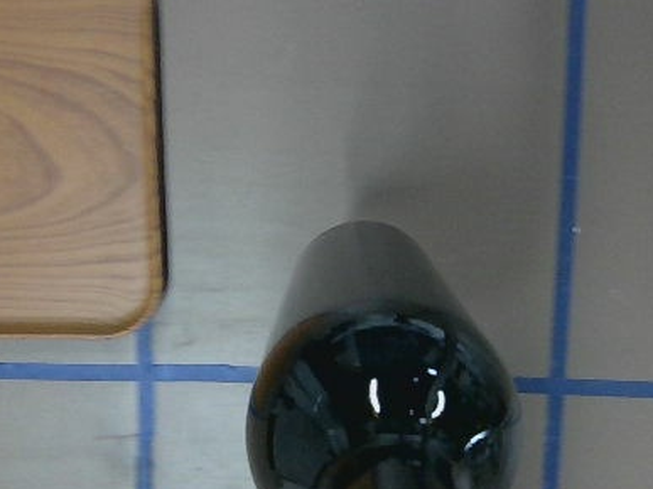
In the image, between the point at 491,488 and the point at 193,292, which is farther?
the point at 193,292

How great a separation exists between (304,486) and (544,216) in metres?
0.301

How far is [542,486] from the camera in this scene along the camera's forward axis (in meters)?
0.458

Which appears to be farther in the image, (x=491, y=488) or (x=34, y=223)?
(x=34, y=223)

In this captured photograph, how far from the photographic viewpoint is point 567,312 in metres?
0.449

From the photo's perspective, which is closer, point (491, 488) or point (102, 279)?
point (491, 488)

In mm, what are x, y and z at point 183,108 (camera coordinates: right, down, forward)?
(-80, -76, 443)

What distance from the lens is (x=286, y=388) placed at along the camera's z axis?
192 mm

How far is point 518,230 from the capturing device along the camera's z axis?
0.446 meters

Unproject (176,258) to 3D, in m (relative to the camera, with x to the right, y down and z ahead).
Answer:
(-0.086, 0.008, 0.450)

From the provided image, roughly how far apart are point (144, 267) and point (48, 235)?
5.7cm

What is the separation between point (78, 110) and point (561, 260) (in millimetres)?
286

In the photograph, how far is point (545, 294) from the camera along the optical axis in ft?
1.472

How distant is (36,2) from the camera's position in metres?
0.437

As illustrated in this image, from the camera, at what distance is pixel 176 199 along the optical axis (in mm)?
448

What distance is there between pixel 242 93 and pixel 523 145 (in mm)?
162

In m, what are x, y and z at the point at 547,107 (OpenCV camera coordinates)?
(0.125, -0.077, 0.439)

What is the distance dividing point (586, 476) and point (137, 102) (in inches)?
13.36

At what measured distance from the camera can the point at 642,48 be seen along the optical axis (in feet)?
1.430

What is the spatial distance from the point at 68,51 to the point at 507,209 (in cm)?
26.1

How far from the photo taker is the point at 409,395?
0.588 feet
